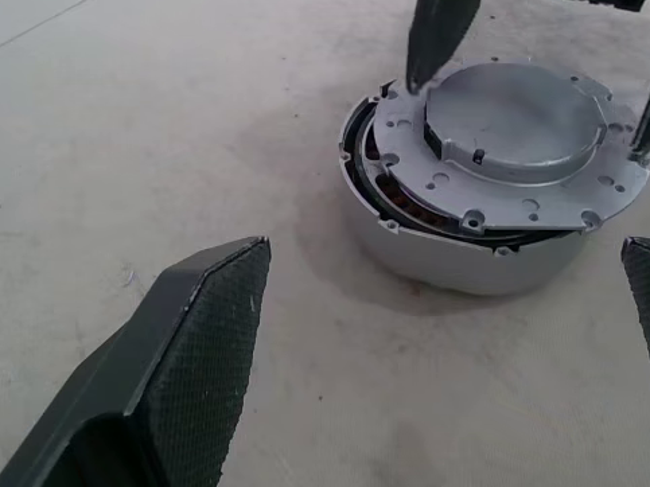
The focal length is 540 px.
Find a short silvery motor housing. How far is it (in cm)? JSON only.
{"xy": [481, 178], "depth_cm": 16.2}
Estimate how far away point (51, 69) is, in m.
0.249
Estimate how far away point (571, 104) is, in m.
0.177
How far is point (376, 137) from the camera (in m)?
0.173
